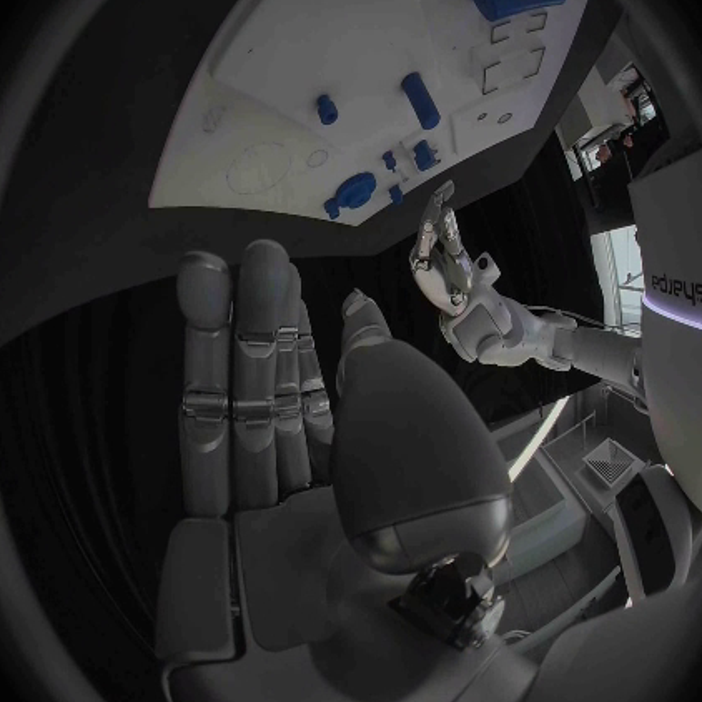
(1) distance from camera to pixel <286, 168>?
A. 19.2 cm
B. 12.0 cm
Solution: A. 19.2 cm
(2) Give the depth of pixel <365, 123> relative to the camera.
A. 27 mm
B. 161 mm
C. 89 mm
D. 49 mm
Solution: B. 161 mm
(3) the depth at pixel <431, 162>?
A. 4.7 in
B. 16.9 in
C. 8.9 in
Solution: C. 8.9 in
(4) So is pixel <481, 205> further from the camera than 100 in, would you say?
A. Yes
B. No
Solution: B. No
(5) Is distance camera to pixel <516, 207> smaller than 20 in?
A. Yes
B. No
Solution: B. No
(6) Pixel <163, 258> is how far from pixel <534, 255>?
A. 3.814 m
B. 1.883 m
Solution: B. 1.883 m
